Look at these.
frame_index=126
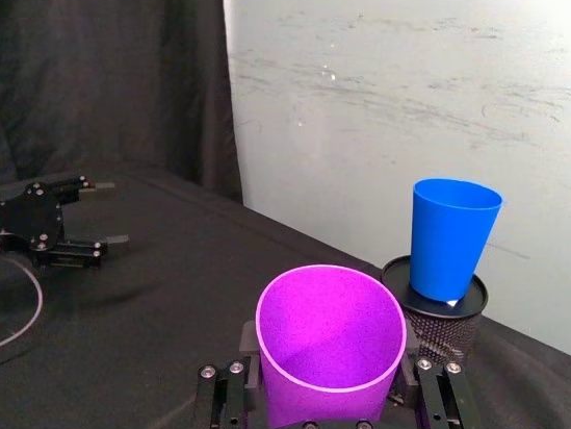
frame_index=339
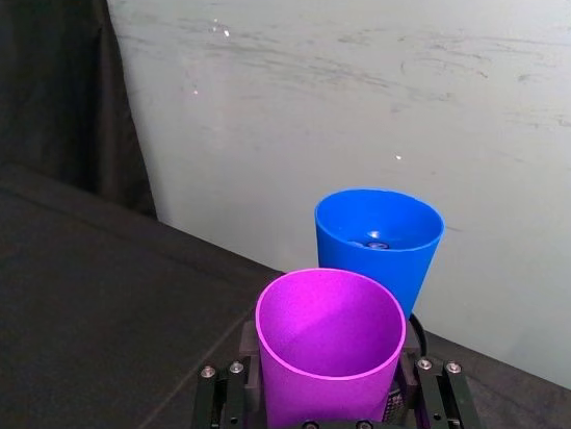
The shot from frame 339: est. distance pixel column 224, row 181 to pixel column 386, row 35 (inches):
17.0
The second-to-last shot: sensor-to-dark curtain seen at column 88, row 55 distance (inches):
29.5
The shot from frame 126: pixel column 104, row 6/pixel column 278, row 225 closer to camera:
pixel column 278, row 225
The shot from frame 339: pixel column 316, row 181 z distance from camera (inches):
27.4
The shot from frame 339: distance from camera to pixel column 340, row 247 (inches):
7.3
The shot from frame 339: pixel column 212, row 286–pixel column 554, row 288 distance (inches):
18.1
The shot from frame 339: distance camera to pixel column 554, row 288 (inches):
21.6
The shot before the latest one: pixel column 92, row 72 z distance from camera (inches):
30.0
